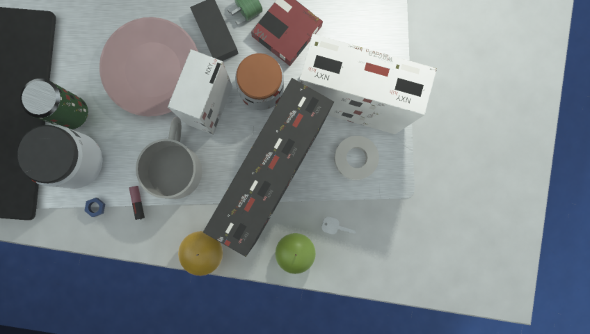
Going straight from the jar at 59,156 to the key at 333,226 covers 0.408m.
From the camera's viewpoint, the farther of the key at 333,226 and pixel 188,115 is the key at 333,226.
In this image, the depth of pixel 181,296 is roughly 1.828m.
